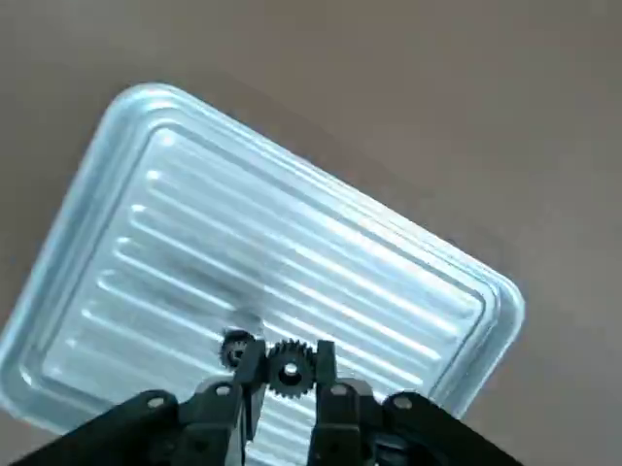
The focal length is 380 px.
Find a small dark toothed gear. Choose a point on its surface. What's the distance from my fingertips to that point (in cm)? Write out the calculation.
Where the fingertips would meet: at (292, 360), depth ≈ 15.6 cm
Small dark toothed gear: at (290, 358), depth ≈ 14.7 cm
Ahead = object depth - fingertip depth = 14.7 - 15.6 = -0.9 cm
Right of the fingertips ≈ -0.1 cm
Down from the fingertips ≈ -0.4 cm
Total distance = sqrt(ahead^2 + right^2 + down^2) = sqrt((-0.9)^2 + (-0.1)^2 + (-0.4)^2) = 1.0 cm
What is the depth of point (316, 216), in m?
0.210
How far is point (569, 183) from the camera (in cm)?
22.6
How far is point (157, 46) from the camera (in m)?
0.190
